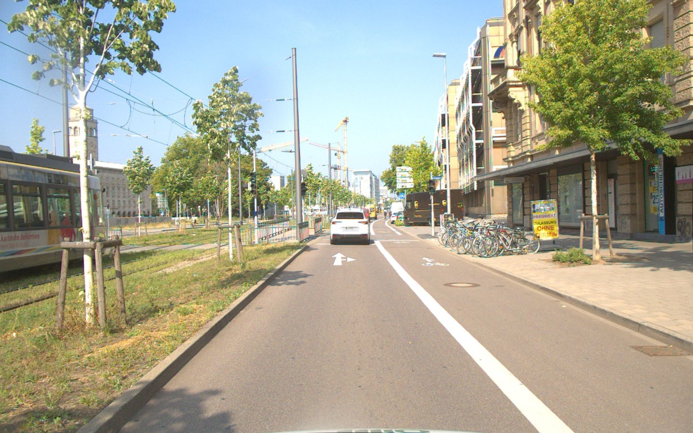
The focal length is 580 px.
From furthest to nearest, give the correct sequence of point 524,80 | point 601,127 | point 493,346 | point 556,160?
point 556,160, point 524,80, point 601,127, point 493,346

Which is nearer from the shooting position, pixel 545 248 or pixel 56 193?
pixel 56 193

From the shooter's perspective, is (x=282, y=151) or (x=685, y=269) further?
(x=282, y=151)

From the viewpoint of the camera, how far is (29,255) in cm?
1590

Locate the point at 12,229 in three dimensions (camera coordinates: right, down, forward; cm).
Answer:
(-869, 41, 1491)

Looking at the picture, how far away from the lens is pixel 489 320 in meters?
8.28

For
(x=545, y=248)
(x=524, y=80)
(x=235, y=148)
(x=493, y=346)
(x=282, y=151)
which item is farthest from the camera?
(x=282, y=151)

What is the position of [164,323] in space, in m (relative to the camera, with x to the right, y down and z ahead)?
(-2.48, 1.40, 7.72)

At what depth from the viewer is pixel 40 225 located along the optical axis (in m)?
16.6

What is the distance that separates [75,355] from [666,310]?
7.57 meters

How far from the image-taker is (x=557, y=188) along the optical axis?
96.8ft

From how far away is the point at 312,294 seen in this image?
1074 centimetres

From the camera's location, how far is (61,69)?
23.4 feet

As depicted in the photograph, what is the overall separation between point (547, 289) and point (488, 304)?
86.6 inches

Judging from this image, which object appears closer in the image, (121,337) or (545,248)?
(121,337)

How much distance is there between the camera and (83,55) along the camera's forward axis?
7288mm

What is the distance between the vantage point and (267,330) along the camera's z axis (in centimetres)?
741

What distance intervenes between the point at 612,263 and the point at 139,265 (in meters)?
14.0

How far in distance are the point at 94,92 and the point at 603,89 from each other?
12.8m

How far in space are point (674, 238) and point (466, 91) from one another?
176 feet

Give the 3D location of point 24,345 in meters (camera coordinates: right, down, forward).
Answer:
(-3.65, 1.40, 6.50)

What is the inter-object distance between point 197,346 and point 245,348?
55 centimetres

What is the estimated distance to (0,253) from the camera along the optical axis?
1446 cm
